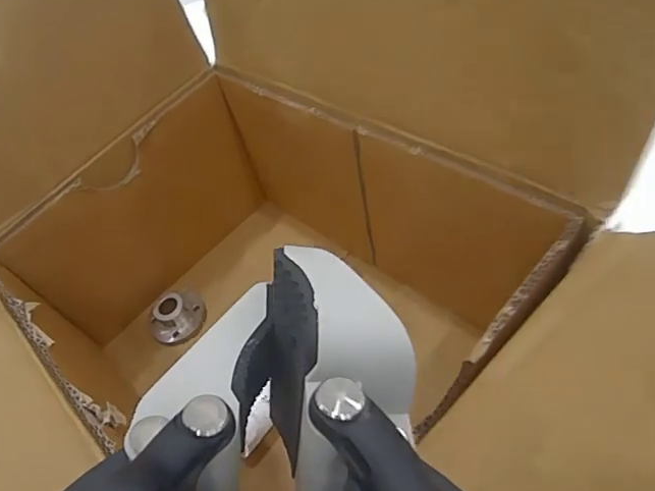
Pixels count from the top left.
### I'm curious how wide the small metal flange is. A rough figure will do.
0.05 m

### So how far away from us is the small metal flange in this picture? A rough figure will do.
0.43 m

